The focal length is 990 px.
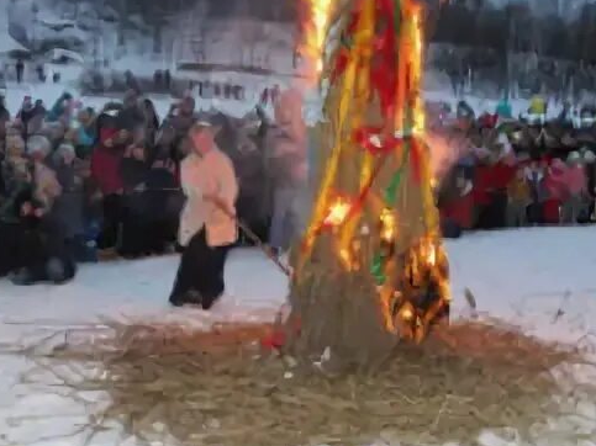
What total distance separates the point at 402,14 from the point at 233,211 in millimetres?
3002

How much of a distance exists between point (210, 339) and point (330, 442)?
1843mm

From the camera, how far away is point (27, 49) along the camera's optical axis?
17665 millimetres

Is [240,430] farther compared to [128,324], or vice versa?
[128,324]

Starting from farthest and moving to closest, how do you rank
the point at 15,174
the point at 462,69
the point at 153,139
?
1. the point at 462,69
2. the point at 153,139
3. the point at 15,174

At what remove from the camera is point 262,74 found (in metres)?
16.7

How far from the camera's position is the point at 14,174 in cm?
948

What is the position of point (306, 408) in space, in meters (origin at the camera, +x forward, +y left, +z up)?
(5.12, -0.05, -0.95)

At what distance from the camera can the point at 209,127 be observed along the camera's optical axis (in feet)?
26.6

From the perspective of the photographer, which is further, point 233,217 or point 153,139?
point 153,139

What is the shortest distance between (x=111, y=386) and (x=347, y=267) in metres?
1.46

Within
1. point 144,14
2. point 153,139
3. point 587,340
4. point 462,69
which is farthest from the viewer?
point 462,69

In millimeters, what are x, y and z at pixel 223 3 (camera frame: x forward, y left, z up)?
(15545, 1168, 3472)

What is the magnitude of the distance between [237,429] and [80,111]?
9.53 metres

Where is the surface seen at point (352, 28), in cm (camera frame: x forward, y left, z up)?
(551, -30, 109)

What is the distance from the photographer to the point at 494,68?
23.7 meters

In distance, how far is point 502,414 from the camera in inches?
204

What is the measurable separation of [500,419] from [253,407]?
1.27 meters

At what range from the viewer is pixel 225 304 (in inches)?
322

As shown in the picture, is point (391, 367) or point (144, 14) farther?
point (144, 14)

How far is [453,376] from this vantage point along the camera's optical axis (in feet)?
18.6

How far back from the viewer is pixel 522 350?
6.37m

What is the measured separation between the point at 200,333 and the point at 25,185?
3.40m
